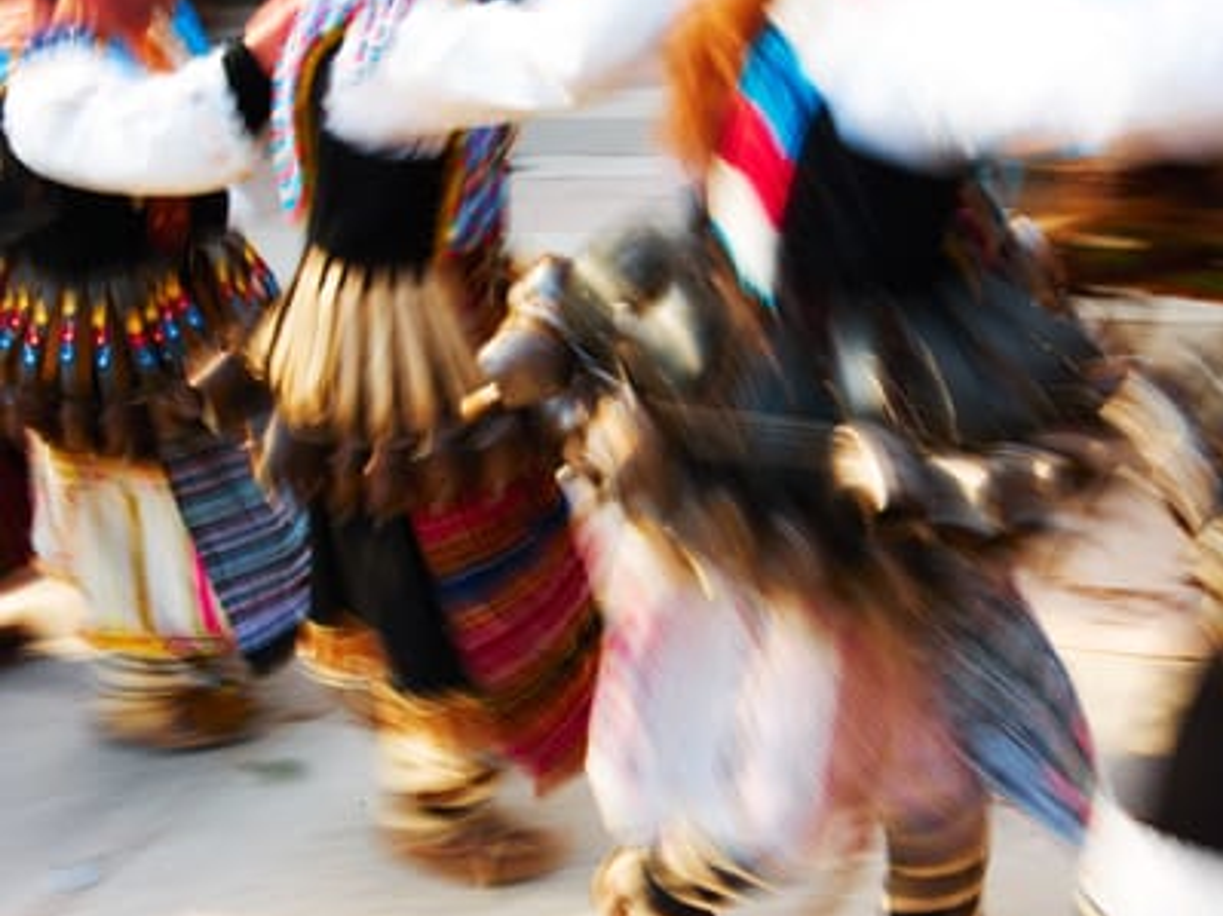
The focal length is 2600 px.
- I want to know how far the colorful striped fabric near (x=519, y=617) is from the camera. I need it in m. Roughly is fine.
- Somewhere near 3.7 metres.
